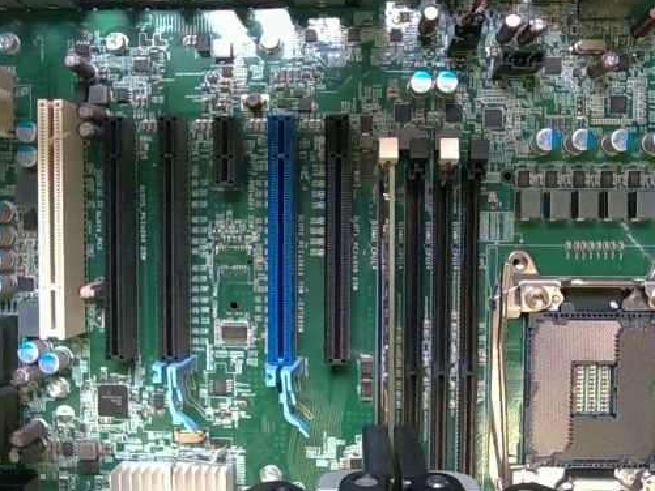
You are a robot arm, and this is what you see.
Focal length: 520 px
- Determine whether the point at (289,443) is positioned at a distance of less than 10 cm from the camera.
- No
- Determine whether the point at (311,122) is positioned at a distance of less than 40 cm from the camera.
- Yes
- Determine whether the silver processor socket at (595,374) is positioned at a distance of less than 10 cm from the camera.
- No
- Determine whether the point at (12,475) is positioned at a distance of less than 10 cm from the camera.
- No
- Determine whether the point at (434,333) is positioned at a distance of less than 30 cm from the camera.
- Yes
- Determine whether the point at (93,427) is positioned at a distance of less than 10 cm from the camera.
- No
